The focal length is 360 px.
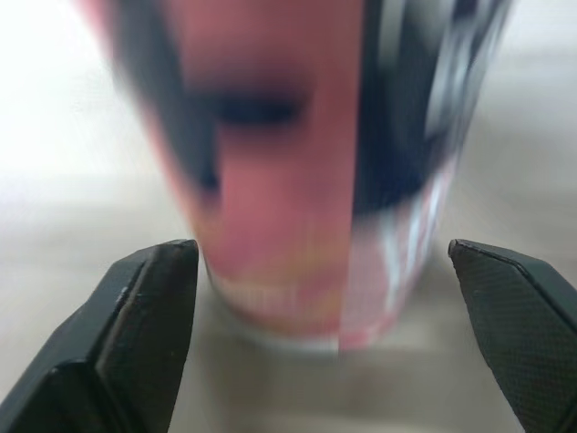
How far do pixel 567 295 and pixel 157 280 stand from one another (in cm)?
7.9

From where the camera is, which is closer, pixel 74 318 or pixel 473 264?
pixel 74 318

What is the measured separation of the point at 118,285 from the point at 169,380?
0.02 m

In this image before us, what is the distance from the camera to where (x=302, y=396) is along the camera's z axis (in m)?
0.09

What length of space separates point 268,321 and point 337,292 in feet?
0.07

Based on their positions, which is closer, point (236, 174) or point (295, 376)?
point (236, 174)

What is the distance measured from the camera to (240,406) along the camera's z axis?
0.285 feet

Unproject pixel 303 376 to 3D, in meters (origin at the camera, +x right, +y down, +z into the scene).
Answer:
(0.004, 0.041, 0.090)

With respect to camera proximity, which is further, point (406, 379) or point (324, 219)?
point (406, 379)

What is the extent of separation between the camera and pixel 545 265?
0.07m

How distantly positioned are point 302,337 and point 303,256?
0.03m

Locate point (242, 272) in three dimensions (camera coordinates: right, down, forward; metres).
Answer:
(-0.010, 0.013, 0.080)

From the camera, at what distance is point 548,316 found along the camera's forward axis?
6.5cm

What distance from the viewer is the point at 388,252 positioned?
0.08 meters

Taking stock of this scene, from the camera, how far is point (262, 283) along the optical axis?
0.08 m

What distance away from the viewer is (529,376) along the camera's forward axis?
69 mm

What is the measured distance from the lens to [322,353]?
0.09 metres

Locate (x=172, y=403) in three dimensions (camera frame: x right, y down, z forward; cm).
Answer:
(-2.4, 3.9, 7.2)

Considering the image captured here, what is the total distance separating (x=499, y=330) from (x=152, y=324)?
7.4cm

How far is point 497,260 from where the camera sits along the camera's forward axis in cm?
7.9
